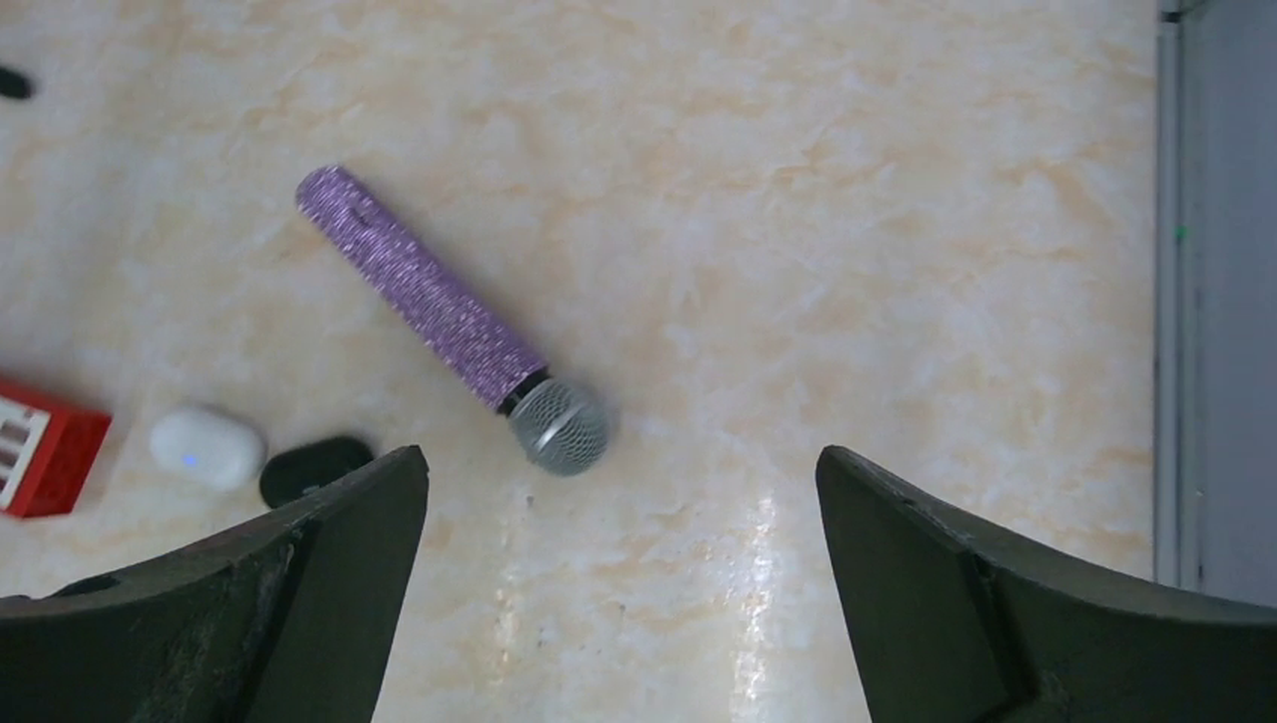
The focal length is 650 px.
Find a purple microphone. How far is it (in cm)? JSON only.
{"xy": [556, 414], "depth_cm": 35.1}
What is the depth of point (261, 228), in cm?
41.6
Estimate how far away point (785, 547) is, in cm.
39.0
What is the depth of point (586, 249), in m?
0.414
